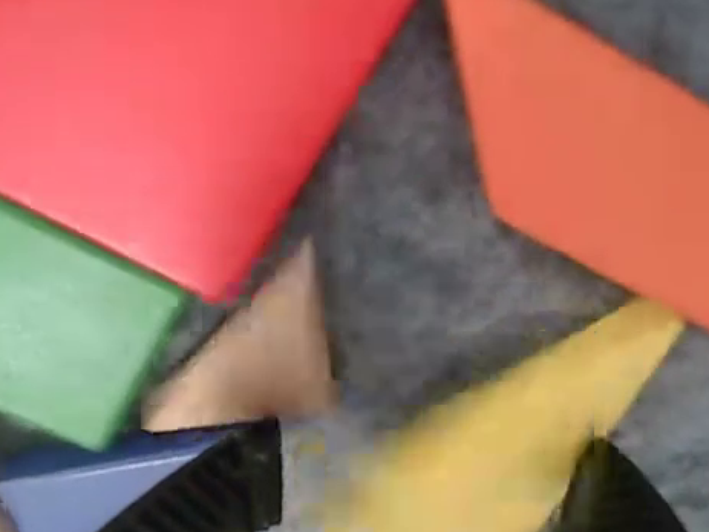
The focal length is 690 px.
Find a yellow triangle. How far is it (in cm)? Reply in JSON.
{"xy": [463, 492], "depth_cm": 11.9}
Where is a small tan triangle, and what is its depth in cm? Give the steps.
Location: (265, 354)
Opposite edges: (220, 327), (308, 415)
Apparent size = sqrt((308 - 220)**2 + (415 - 327)**2) = 124 px
True size ~ 2.3 cm
Depth = focal length * true size / apparent size = 690 * 2.3 / 124 = 12.8 cm
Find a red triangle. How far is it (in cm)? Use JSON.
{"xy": [158, 101], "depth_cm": 9.8}
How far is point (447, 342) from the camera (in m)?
0.116
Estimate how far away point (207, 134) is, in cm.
9.9
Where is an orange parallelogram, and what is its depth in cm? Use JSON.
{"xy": [616, 154], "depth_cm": 9.6}
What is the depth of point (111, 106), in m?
0.098
